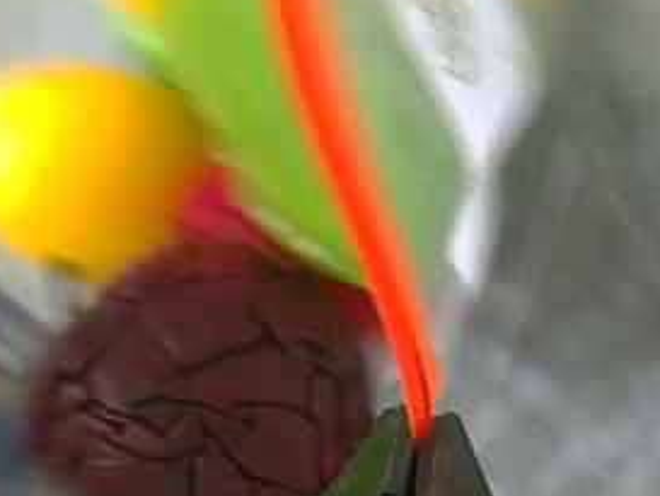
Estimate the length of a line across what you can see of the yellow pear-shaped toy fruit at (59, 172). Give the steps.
Physical size: about 5.9 cm
Endpoints: (26, 258), (100, 69)
Apparent size = sqrt((100 - 26)^2 + (258 - 69)^2) = 203 px
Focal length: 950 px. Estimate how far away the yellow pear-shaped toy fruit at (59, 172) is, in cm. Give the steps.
Depth = focal length * physical size / apparent size = 950 * 5.9 / 203 = 27.6 cm
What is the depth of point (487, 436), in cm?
32.7
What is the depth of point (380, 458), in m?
0.120
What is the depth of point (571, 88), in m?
0.291
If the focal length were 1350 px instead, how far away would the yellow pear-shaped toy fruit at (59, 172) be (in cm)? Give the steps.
Depth = focal length * physical size / apparent size = 1350 * 5.9 / 203 = 39.2 cm
